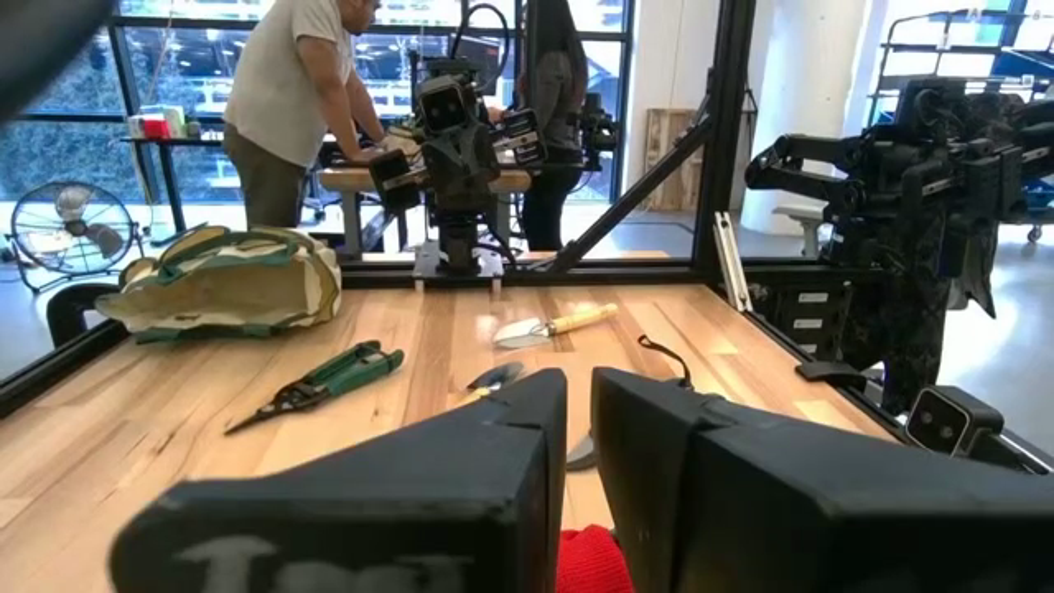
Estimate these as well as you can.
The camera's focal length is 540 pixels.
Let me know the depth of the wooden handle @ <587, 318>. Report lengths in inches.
24.9

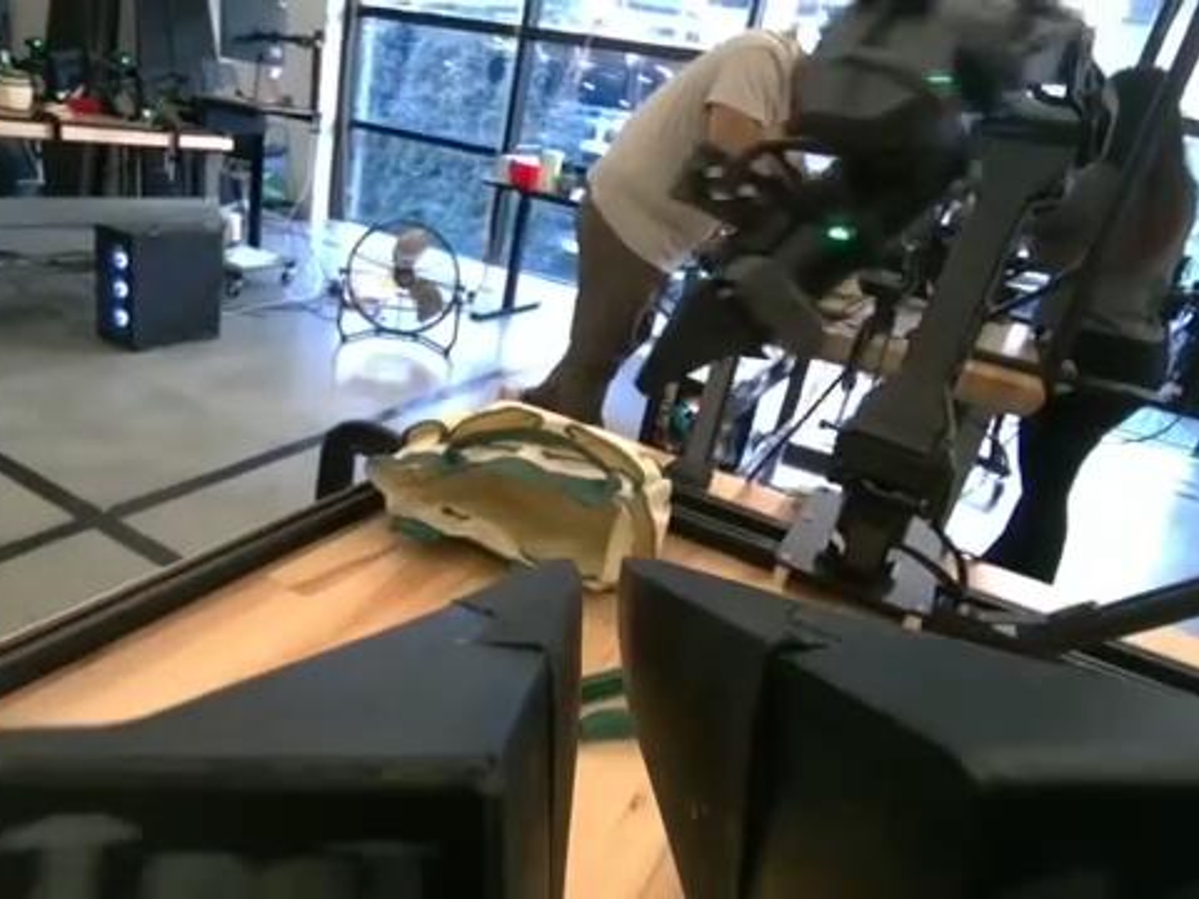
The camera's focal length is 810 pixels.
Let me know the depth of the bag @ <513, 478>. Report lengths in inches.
23.4

